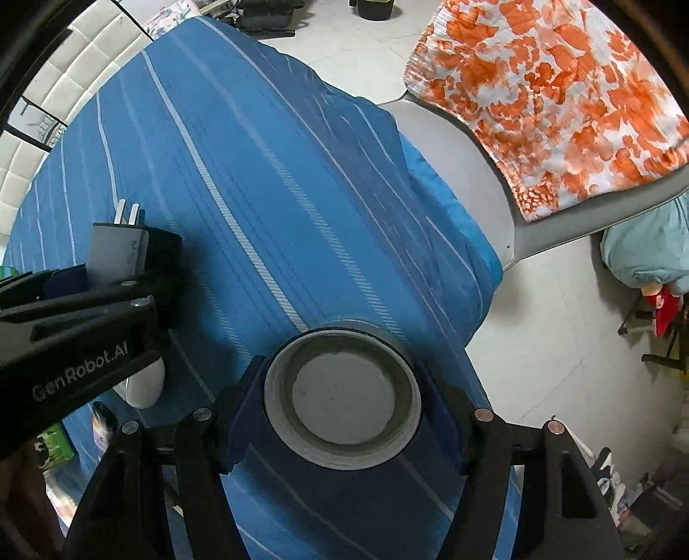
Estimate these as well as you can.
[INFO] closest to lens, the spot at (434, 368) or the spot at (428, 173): The spot at (434, 368).
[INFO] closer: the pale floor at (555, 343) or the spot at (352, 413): The spot at (352, 413).
